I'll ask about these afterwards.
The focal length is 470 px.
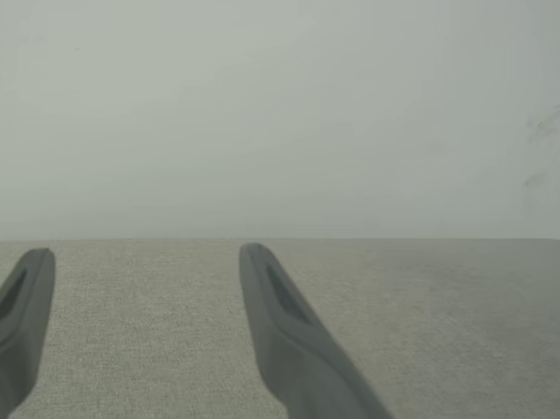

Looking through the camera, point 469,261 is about 55.1 centimetres away.
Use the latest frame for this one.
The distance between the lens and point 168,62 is 58.0 centimetres.
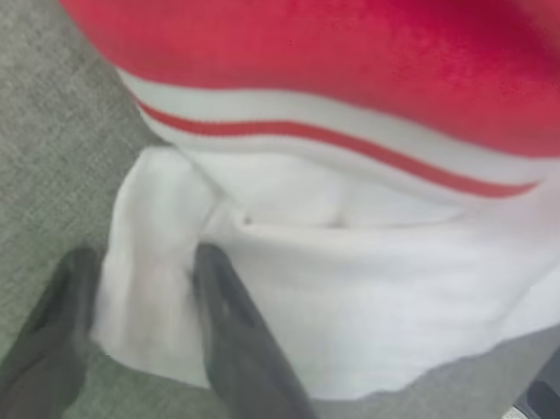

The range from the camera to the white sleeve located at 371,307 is 10.6 centimetres.
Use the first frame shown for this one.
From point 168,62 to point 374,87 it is 29.3 centimetres.
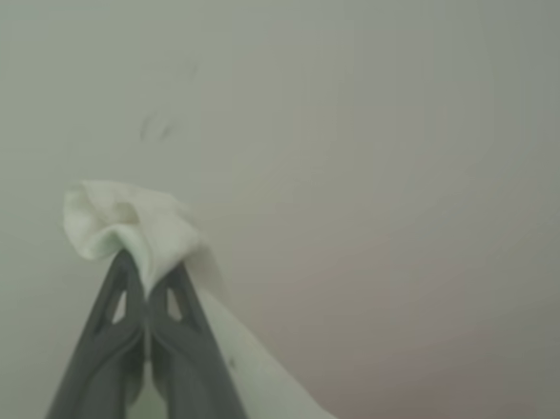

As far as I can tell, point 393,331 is 33.0 centimetres from the camera.
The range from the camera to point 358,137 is 28.2 centimetres.
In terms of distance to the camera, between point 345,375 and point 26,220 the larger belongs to point 345,375.
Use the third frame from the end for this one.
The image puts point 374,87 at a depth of 70.3 centimetres.
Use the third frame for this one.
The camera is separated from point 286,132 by 27.0 centimetres.
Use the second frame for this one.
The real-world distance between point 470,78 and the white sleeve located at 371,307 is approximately 5.3 centimetres.
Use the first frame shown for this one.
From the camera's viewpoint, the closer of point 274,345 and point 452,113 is point 274,345.
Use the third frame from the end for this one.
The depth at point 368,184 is 76.7 centimetres.
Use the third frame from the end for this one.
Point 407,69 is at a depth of 71.2 centimetres.
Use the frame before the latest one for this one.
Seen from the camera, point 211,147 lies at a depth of 8.7 centimetres.
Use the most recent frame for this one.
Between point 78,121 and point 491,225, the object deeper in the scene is point 491,225.
